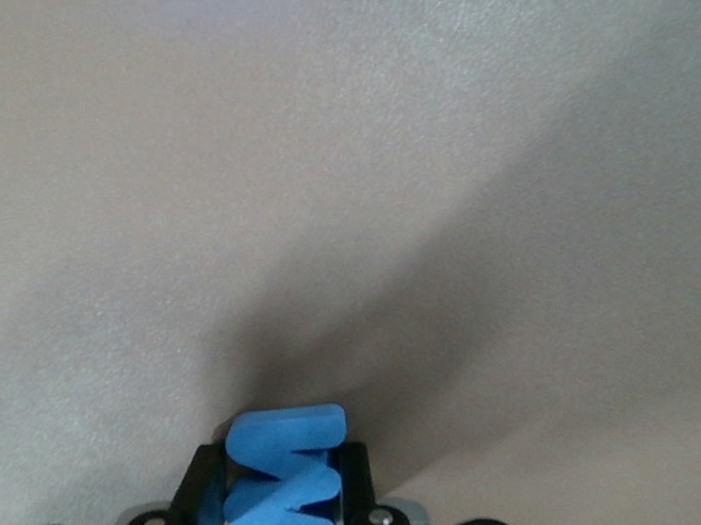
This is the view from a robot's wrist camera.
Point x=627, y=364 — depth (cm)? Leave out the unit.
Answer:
15
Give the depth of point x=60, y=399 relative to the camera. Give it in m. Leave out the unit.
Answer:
0.16
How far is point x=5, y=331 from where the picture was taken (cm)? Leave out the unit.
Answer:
15
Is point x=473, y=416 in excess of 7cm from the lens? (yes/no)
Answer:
Yes.
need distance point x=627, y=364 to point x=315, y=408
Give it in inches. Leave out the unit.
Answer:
3
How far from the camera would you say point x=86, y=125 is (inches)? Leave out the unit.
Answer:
6
